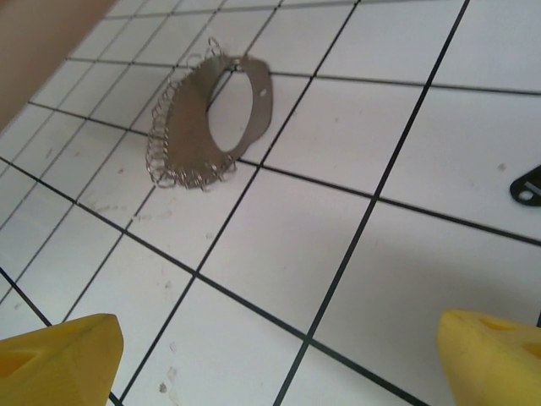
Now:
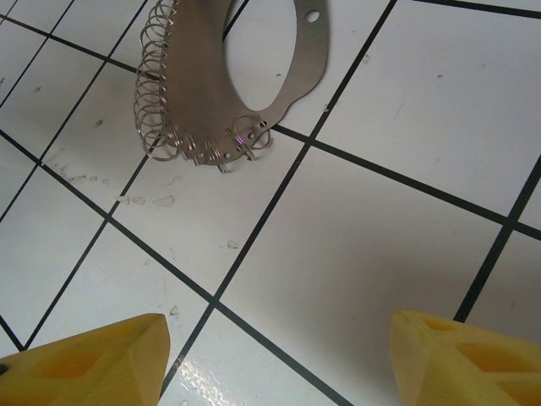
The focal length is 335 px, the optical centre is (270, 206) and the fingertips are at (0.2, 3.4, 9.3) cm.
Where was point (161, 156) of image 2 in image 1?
[163, 184]
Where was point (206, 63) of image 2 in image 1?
[195, 125]
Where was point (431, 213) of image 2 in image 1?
[331, 198]
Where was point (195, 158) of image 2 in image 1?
[186, 185]
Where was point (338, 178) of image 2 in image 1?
[277, 185]
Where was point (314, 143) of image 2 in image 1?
[263, 166]
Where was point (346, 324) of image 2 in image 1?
[280, 272]
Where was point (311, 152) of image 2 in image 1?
[260, 172]
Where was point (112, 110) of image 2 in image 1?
[130, 162]
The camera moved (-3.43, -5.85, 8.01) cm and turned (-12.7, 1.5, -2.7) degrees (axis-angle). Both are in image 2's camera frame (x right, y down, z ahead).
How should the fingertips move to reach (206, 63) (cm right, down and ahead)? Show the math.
Match in image 1: (195, 125)
Lens distortion: small
With the camera's turn undone = (195, 125) rotated by (12.7, -1.5, 2.7) degrees = (185, 36)
Shift in y = 36 - 63 = -27 px
Pixels from centre = 36 - 206 = -170 px
Depth = (focal length × move down - pixels from centre × move ahead) / shift = (335 × (-5.85) - (-170) × 8.01) / (-27) = (-1959.75 - (-1361.7)) / (-27) = -598.05 / (-27) = 22.1 cm
Right of the camera = (x - centre x) × depth / focal length = (206 - 270) × 22.1 / 335 = -4.2 cm
Down from the camera = (y - centre y) × depth / focal length = (63 - 206) × 22.1 / 335 = -9.4 cm
Offset = (right, down, depth) - fingertips = (-4.2, -9.4, 22.1) - (0.2, 3.4, 9.3) = (-4.4, -12.8, 12.8) cm
Between the fingers? no
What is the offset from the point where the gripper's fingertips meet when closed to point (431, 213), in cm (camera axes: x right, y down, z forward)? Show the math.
Match in image 1: (331, 198)
Lens distortion: small
With the camera's turn undone = (331, 198) rotated by (12.7, -1.5, 2.7) degrees = (326, 125)
Shift in x = 326 - 431 = -105 px
Pixels from centre = 326 - 270 = 56 px
Depth = (focal length × move right - pixels from centre × move ahead) / shift = (335 × (-3.43) - 56 × 8.01) / (-105) = (-1149.05 - 448.56) / (-105) = -1597.61 / (-105) = 15.2 cm
Right of the camera = (x - centre x) × depth / focal length = (431 - 270) × 15.2 / 335 = 7.3 cm
Down from the camera = (y - centre y) × depth / focal length = (213 - 206) × 15.2 / 335 = 0.3 cm
Offset = (right, down, depth) - fingertips = (7.3, 0.3, 15.2) - (0.2, 3.4, 9.3) = (7.1, -3.1, 5.9) cm
Between the fingers? no
